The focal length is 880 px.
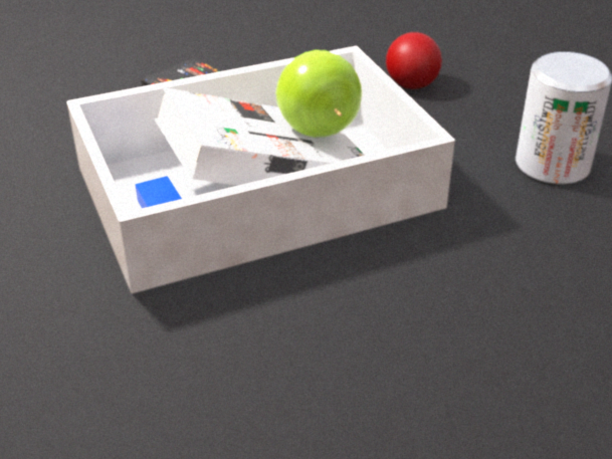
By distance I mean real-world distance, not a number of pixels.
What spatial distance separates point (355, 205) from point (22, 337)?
0.967ft

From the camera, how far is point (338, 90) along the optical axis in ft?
2.522

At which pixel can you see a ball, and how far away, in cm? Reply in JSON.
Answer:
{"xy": [413, 60], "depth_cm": 95.5}

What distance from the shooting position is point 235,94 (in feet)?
2.897

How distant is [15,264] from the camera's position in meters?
0.755

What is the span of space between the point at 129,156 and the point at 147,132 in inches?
1.22

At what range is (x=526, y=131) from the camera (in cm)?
83.8

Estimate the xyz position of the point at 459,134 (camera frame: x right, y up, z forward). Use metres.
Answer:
(0.163, 0.101, 0.923)

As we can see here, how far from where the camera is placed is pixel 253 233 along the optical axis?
741mm

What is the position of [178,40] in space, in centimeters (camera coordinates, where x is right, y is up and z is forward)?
(-15.9, 23.5, 109.4)

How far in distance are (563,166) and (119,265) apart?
1.387ft

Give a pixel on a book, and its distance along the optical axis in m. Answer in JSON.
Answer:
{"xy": [242, 140], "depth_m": 0.750}

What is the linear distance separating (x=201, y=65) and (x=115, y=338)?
15.89 inches

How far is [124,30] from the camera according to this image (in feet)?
3.660

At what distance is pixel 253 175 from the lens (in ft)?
2.443

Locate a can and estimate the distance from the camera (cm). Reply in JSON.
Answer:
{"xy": [563, 118], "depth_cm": 79.9}

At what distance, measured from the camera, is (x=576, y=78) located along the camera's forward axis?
790 mm
